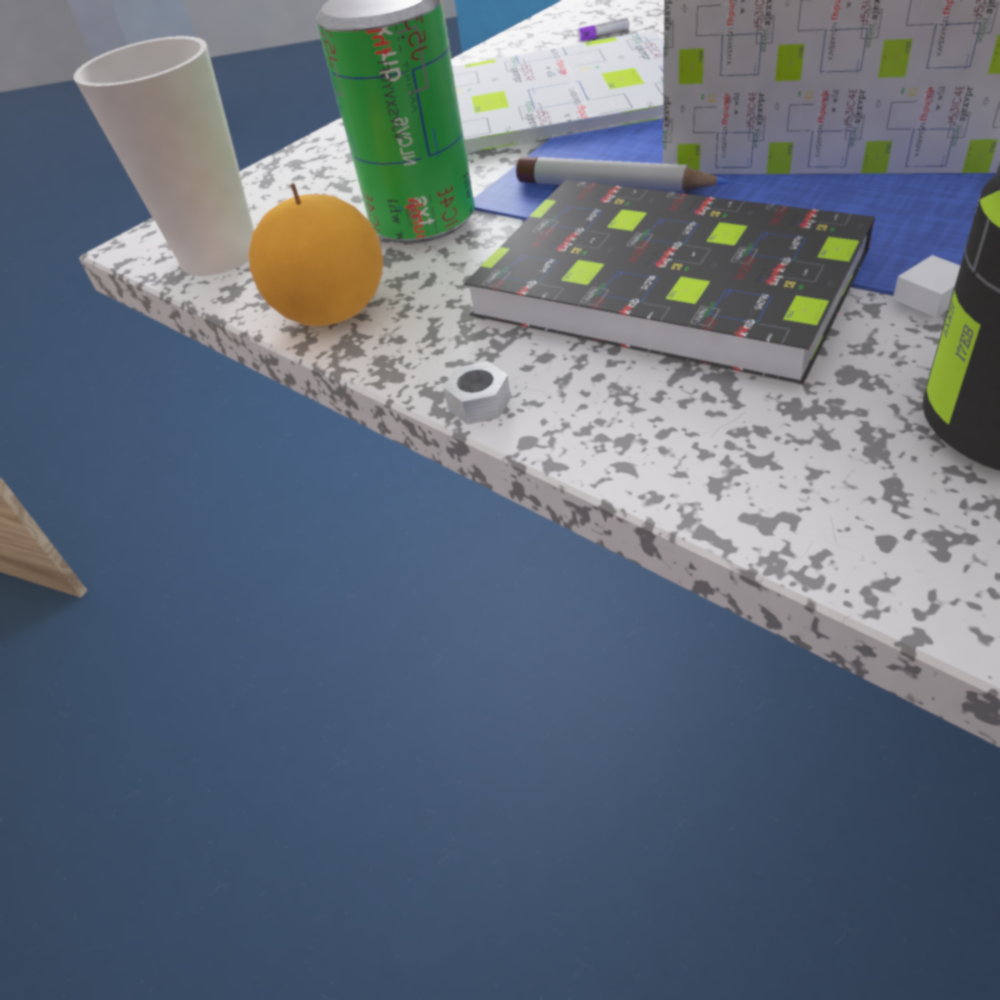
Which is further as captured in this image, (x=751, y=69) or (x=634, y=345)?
(x=751, y=69)

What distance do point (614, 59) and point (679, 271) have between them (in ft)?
1.079

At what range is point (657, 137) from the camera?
55.8cm

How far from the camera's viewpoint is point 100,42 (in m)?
2.299

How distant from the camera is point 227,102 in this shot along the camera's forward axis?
2716mm

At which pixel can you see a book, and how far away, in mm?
[561,91], 612 mm

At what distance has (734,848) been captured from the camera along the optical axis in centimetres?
87.6

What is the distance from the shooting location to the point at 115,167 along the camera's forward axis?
2.448 m

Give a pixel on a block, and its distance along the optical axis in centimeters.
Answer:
(927, 286), 38.2 centimeters

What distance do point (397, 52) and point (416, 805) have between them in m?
0.782

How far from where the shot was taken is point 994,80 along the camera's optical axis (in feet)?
1.429

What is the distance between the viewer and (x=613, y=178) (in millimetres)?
504

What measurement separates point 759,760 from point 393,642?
1.569 feet

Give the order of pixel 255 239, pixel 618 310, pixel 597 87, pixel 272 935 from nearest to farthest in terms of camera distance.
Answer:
1. pixel 618 310
2. pixel 255 239
3. pixel 597 87
4. pixel 272 935

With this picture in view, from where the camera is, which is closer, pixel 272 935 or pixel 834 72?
pixel 834 72

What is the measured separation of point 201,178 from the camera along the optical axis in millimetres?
468

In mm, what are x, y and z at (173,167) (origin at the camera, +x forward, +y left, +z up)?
(458, 178, 181)

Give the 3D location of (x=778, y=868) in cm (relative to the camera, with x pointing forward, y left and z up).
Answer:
(85.6, -28.3, -37.5)

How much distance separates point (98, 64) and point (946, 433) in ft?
1.528
